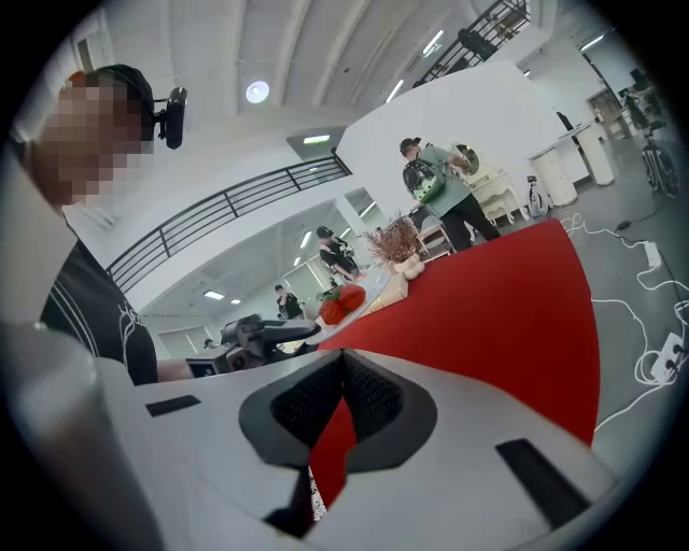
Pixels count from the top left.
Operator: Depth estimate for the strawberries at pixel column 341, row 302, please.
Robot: 20 cm.
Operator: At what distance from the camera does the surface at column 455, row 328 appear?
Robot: 24 cm.
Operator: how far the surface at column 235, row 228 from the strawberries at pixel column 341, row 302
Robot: 318 cm.
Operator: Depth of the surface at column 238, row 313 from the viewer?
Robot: 490 cm.
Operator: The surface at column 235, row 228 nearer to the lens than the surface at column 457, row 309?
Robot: No.
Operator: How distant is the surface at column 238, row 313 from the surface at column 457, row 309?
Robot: 614 cm.
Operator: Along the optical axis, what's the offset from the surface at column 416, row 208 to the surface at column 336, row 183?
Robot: 106 cm.
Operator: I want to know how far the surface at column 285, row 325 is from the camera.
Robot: 22 cm.
